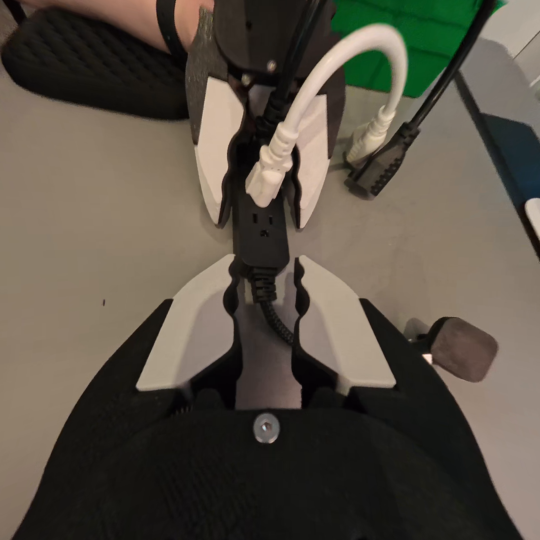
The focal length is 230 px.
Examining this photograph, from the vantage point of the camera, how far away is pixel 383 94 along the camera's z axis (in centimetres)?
32.1

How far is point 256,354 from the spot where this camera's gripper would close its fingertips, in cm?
6.9

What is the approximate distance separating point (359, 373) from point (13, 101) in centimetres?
34.2

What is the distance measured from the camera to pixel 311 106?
0.158 m

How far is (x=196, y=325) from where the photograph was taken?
8.2cm

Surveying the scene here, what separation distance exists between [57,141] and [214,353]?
24.9 centimetres

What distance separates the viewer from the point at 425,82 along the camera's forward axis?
0.310 metres

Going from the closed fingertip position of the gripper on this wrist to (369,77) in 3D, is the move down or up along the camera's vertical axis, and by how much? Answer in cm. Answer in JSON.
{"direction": "up", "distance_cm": 25.2}

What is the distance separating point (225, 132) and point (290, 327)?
0.147 meters

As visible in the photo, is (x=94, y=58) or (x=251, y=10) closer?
(x=251, y=10)

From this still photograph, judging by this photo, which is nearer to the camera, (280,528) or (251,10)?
(280,528)

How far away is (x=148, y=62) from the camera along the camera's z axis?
0.742 ft

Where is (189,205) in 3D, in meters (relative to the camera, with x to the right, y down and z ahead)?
(-0.070, -0.056, 0.197)

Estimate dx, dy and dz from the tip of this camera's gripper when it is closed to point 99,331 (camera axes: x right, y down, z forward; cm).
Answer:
(-11.1, 4.7, 0.3)

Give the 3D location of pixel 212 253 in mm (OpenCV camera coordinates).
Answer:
(-47, -13, 184)

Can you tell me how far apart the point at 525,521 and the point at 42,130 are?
0.471m

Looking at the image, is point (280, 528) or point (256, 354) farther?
point (256, 354)

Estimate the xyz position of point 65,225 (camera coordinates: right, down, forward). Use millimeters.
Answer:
(-154, -34, 171)

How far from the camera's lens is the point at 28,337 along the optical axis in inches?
5.51

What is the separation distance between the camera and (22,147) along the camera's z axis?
18.8 centimetres

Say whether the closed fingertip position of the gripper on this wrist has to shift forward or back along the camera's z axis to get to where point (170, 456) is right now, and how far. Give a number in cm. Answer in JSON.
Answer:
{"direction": "back", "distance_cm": 10.0}

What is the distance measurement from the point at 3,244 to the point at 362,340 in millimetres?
235

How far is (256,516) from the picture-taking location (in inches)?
1.53

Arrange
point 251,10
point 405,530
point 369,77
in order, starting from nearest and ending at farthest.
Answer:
point 405,530 → point 251,10 → point 369,77

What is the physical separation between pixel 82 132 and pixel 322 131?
21.2 centimetres

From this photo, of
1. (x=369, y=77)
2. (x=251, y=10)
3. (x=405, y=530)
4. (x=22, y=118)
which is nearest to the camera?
(x=405, y=530)

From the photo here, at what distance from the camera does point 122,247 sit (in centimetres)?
17.2
